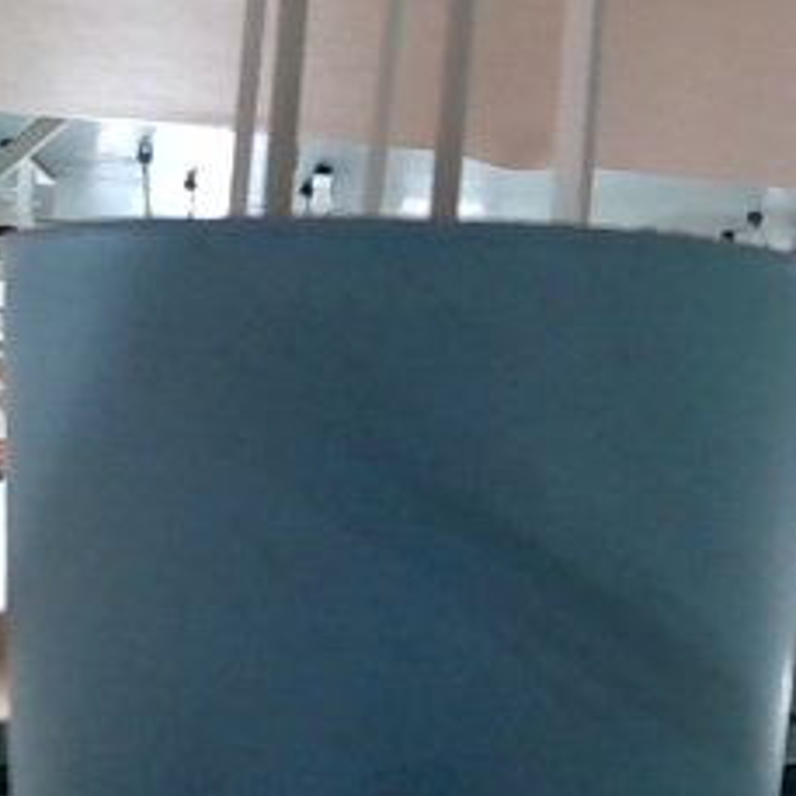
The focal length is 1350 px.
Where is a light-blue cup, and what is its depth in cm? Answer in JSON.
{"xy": [408, 516], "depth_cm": 10.9}
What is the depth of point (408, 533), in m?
0.109
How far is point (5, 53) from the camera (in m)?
0.512
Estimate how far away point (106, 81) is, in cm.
54.8
